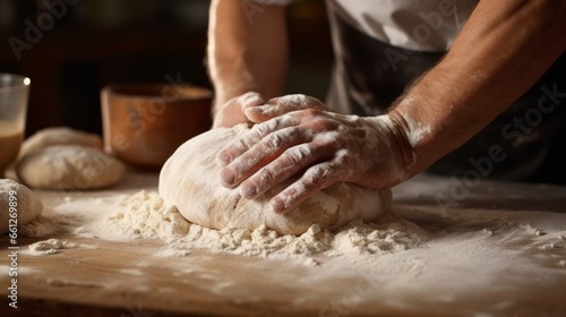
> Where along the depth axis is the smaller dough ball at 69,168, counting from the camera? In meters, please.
1.403 m.
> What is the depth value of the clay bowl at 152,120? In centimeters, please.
150.5 cm.
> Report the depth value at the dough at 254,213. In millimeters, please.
1161 mm.
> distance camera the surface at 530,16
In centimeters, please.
118.4 cm.
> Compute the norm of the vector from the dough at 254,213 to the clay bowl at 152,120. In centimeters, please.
38.8 cm.
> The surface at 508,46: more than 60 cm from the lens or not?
Yes.
